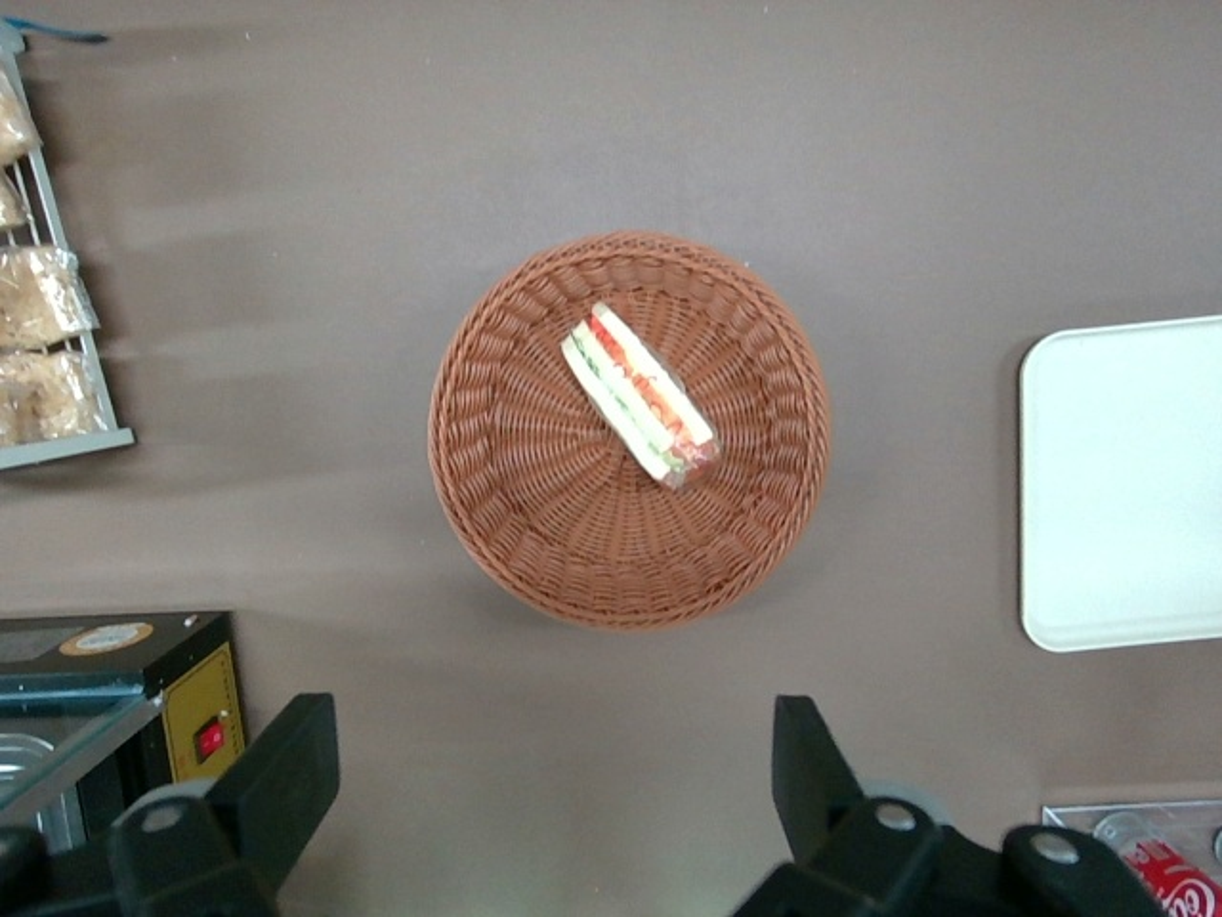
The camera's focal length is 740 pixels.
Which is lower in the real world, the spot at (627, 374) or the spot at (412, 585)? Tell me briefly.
It's the spot at (412, 585).
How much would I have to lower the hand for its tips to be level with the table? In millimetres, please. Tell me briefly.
I'd estimate 442 mm.
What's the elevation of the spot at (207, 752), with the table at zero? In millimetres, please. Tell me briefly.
Its height is 68 mm.
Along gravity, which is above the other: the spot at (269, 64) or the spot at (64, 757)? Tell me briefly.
It's the spot at (64, 757).
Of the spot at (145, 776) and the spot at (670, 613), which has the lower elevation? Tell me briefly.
The spot at (670, 613) is lower.
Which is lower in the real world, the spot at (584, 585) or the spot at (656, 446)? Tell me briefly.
It's the spot at (584, 585).
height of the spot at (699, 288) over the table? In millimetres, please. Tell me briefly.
It's 37 mm up.
